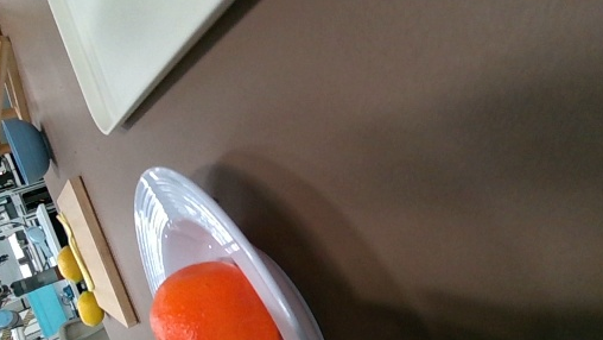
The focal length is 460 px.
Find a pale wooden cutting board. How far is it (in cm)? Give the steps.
Position in the image: (75, 206)
Edges: (66, 184), (122, 323)
Size in the image = sqrt((122 - 66)^2 + (323 - 184)^2) = 150 px
True size: about 23.7 cm
Distance from the camera = focal length * true size / size in the image = 460 * 23.7 / 150 = 72.7 cm
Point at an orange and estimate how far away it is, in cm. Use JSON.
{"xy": [214, 328], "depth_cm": 21.8}
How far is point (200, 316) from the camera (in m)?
0.218
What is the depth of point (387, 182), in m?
0.151
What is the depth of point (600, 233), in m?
0.101
